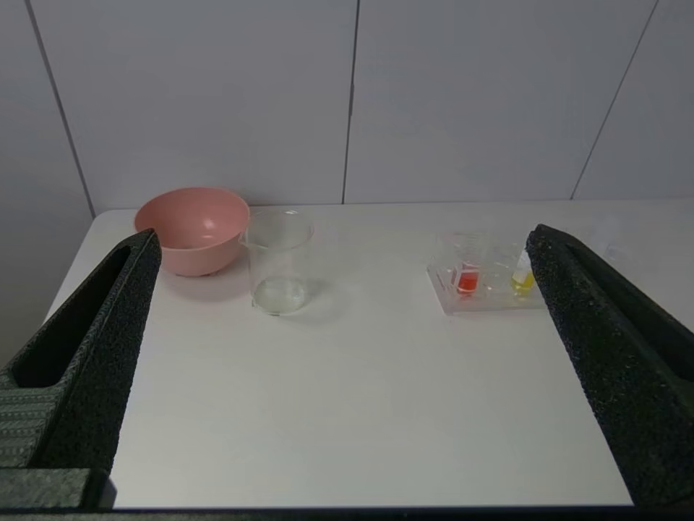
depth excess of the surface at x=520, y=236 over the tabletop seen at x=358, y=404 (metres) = 0.238
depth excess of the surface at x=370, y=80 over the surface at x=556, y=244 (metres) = 0.530
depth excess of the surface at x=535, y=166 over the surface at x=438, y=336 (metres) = 0.222
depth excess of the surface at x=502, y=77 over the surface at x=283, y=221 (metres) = 0.101
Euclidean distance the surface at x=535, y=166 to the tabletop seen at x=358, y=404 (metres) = 0.512
